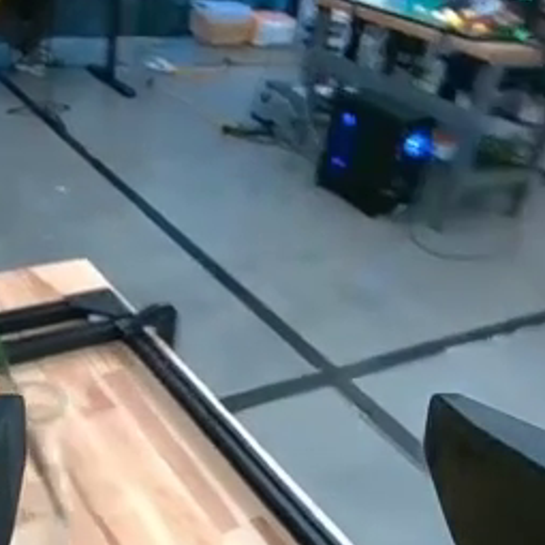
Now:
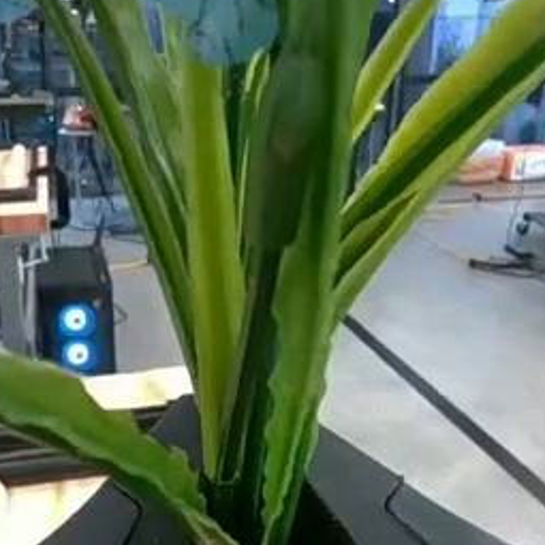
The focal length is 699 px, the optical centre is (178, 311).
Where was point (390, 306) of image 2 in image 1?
[154, 169]
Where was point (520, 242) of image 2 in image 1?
[264, 110]
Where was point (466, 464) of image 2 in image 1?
[227, 313]
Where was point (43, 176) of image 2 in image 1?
out of view
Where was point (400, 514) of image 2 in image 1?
on the gripper
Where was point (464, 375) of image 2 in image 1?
[222, 234]
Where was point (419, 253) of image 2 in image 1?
[178, 115]
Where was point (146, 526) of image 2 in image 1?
on the gripper
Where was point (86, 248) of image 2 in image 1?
out of view
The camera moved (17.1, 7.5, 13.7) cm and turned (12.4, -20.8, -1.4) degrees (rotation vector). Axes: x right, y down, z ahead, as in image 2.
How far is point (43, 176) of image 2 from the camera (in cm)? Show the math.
In image 1: out of view, so can't triangulate
Depth ≈ 183.2 cm
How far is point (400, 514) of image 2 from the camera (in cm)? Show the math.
In image 1: it moves with the camera, so can't triangulate
Depth ≈ 6.8 cm
